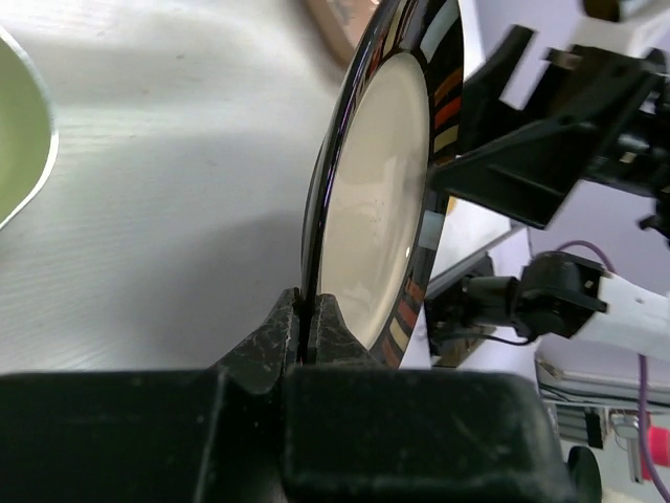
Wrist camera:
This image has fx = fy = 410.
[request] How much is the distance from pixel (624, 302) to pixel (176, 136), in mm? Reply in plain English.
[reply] Straight line: 441 mm.
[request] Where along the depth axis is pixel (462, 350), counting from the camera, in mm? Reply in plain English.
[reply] Depth: 527 mm.
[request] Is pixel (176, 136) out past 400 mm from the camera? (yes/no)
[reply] no
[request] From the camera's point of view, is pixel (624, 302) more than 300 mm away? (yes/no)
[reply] yes
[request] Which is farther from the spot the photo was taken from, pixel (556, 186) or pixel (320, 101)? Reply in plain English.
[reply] Pixel (320, 101) is deeper.
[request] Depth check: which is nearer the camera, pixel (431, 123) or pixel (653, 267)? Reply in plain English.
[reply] Pixel (431, 123) is nearer the lens.
